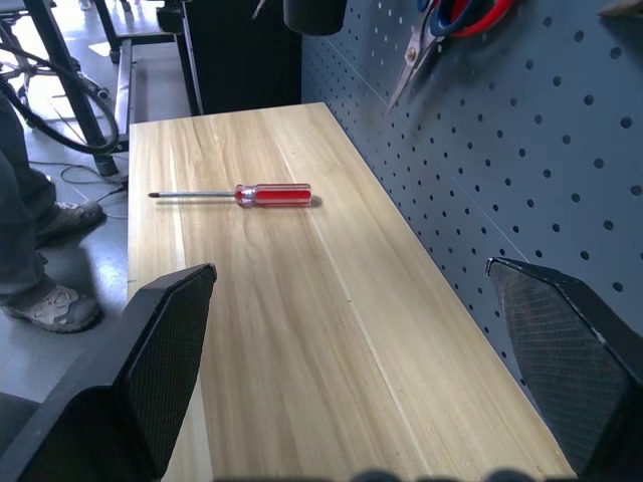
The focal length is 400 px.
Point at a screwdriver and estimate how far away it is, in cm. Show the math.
Position in the image: (262, 195)
Opposite edges: (150, 197), (311, 194)
Span in pixels = sqrt((311 - 150)^2 + (197 - 194)^2) = 161 px
Real span: about 18.3 cm
Depth = focal length * real span / span in pixels = 400 * 18.3 / 161 = 45.5 cm
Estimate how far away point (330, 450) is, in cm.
27.0
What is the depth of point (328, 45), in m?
0.582
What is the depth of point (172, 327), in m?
0.076
